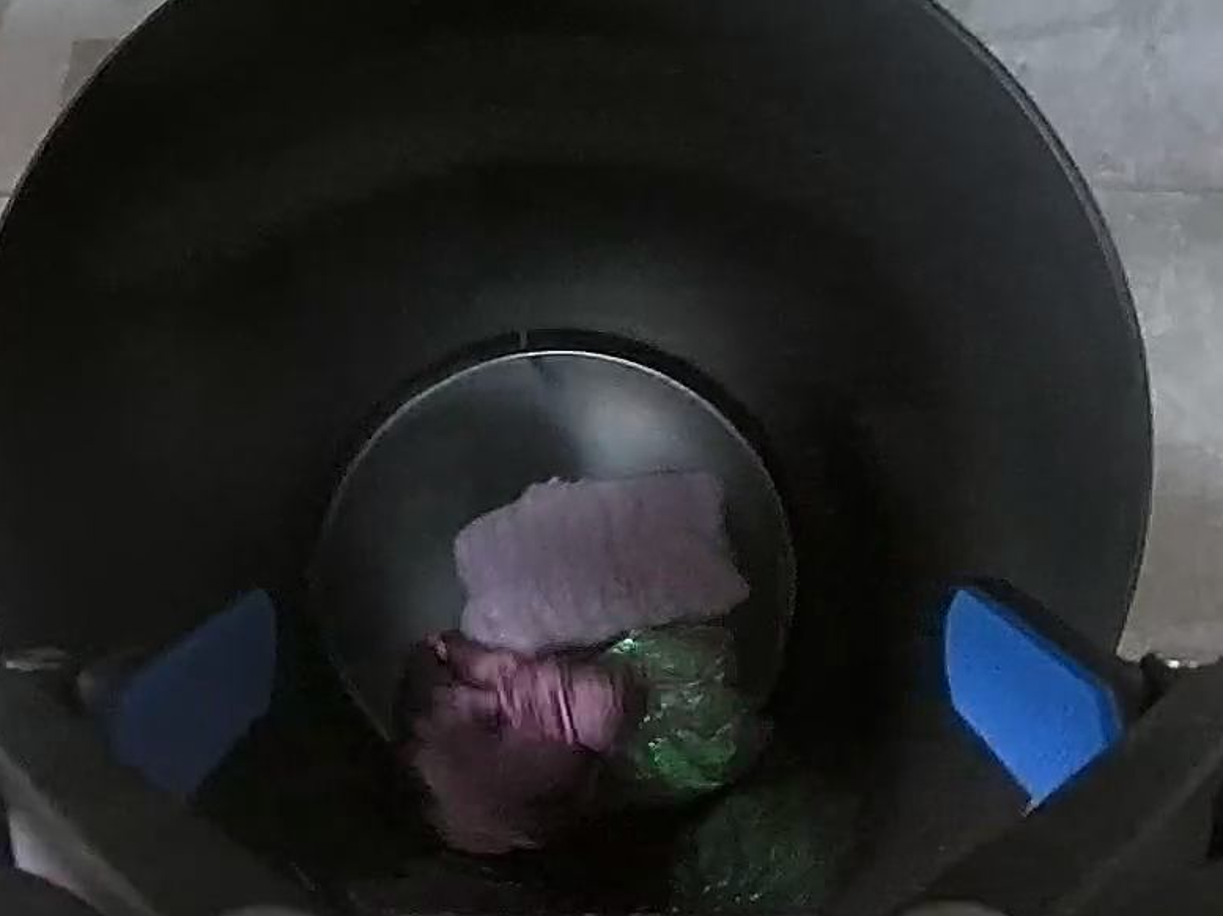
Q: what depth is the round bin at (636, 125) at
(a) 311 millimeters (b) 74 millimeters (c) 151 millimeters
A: a
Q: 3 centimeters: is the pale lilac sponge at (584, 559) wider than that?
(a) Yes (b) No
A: a
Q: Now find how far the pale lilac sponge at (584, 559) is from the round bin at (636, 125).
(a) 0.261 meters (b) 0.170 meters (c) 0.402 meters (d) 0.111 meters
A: b
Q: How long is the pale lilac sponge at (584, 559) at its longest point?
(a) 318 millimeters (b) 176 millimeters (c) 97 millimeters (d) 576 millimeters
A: c
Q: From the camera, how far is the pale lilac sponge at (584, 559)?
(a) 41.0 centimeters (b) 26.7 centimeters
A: a
